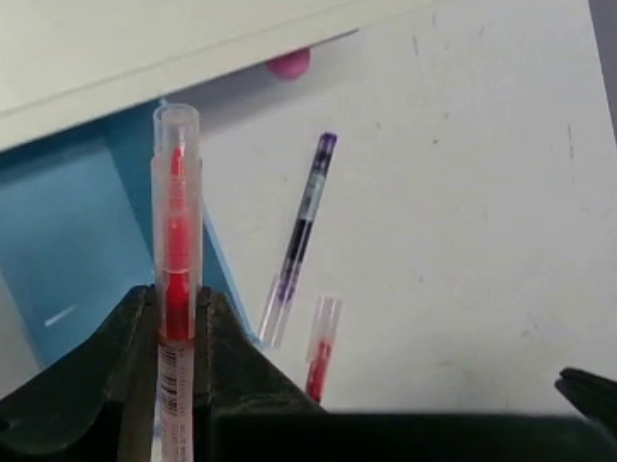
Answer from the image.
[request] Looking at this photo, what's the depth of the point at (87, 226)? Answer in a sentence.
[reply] From where the picture was taken, the point at (87, 226) is about 27.1 centimetres away.
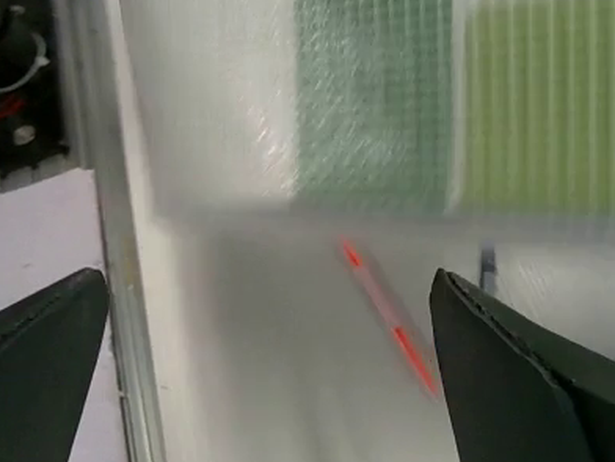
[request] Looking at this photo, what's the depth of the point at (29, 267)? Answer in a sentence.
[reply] From where the picture was taken, the point at (29, 267) is about 47.3 centimetres away.
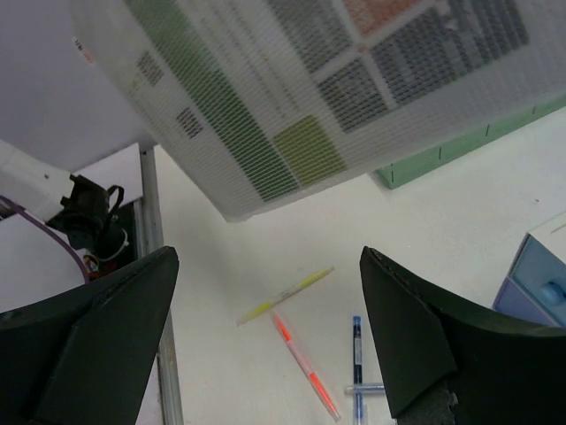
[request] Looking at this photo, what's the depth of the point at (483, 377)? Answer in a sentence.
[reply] From where the picture was taken, the point at (483, 377) is about 6.0 centimetres away.
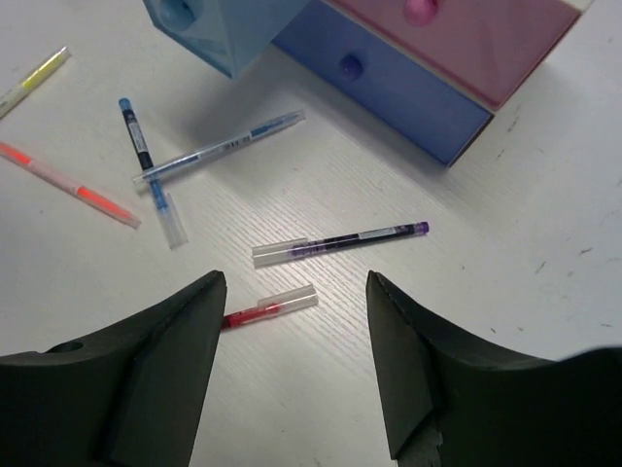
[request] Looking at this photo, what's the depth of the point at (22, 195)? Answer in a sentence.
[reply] From where the picture was taken, the point at (22, 195) is about 30.0 centimetres away.
